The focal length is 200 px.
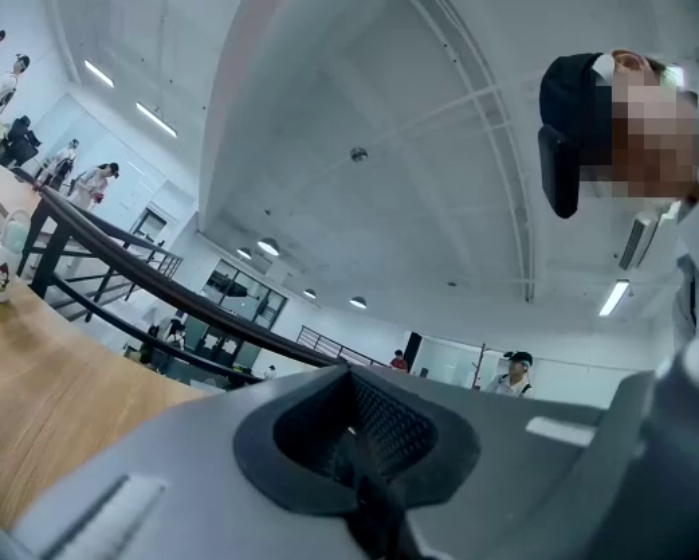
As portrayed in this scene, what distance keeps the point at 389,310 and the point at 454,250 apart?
9.297 ft

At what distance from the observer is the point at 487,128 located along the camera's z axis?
144.4 cm

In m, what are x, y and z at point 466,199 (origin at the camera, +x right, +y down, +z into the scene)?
(1.680, -1.133, 2.535)

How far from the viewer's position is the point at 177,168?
3555 millimetres

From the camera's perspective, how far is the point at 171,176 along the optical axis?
343.5 cm

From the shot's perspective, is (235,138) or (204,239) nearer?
(235,138)

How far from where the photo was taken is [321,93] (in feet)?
6.29

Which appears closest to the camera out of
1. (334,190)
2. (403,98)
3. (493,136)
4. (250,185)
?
(493,136)

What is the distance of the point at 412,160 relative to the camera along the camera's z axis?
2.38 metres

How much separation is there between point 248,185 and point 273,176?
1.03 meters

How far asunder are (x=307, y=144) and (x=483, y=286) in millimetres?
4688

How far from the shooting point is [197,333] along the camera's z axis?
258.25 inches

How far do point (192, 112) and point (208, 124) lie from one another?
3.09 meters

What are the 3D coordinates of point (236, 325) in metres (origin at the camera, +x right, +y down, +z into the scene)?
(-0.458, 0.192, 0.761)

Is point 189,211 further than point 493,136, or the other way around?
point 189,211

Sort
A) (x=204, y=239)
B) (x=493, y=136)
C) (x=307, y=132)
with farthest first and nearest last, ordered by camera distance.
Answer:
(x=204, y=239) → (x=307, y=132) → (x=493, y=136)

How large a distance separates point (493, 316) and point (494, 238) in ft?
6.94

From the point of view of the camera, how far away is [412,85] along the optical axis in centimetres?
151.8

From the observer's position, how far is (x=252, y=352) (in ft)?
23.99

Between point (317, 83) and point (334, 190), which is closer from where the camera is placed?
point (317, 83)

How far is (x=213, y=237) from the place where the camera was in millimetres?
5888

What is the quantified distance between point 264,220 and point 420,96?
207.24 inches

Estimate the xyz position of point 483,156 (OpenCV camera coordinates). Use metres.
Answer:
(1.584, -1.421, 1.871)
